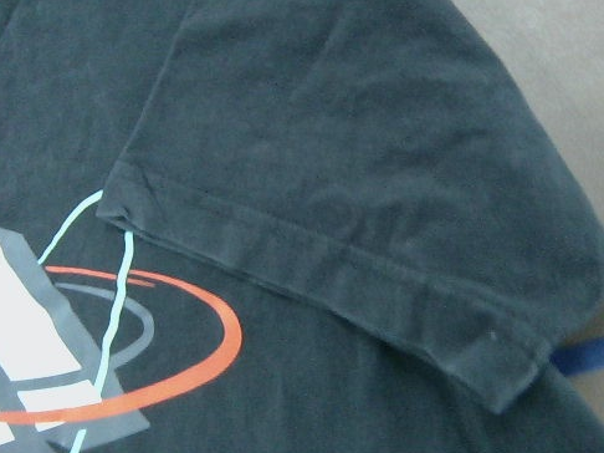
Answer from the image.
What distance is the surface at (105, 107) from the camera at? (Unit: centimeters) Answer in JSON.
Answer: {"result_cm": 26.6}
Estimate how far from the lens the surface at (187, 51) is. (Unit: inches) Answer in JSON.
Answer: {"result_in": 9.7}
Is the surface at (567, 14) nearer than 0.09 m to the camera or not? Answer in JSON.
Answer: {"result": false}
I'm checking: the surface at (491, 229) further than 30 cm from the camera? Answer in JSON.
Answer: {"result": false}
